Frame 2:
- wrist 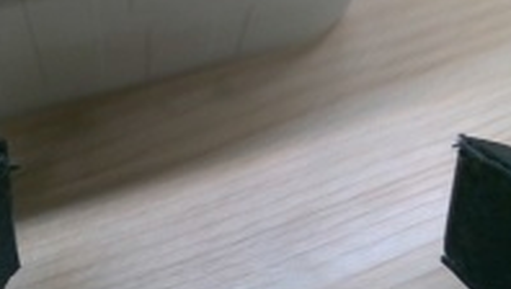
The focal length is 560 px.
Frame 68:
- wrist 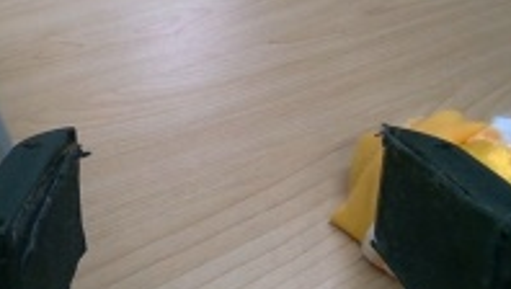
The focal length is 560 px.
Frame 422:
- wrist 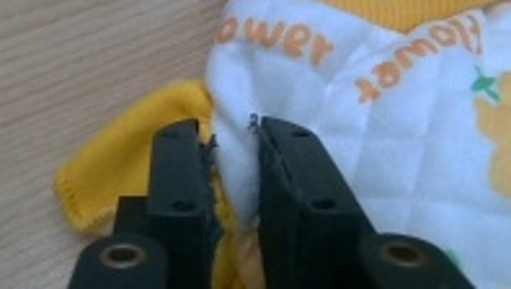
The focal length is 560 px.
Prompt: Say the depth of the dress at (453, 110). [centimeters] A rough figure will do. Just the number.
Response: 11

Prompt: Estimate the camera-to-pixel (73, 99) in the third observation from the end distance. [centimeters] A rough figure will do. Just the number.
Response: 14

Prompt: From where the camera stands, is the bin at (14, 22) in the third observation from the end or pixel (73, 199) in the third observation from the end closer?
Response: bin at (14, 22) in the third observation from the end

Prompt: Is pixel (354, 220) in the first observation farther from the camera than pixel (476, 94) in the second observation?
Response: no

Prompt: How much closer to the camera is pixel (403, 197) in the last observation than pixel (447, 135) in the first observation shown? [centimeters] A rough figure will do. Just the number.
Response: 6

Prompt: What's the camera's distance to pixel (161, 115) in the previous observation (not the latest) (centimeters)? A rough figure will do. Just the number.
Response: 32

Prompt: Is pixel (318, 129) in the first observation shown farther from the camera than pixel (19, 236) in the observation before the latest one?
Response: yes

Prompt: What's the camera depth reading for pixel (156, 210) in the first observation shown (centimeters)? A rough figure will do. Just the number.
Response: 13

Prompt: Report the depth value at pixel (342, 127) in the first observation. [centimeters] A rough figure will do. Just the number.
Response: 16

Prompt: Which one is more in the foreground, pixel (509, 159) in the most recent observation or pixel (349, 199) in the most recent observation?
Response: pixel (349, 199) in the most recent observation

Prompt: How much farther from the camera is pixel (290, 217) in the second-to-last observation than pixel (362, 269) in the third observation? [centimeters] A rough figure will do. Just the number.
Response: 22

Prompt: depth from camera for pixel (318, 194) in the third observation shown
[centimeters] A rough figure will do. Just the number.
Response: 8

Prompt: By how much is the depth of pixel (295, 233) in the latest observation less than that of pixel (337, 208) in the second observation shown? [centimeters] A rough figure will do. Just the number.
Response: 22

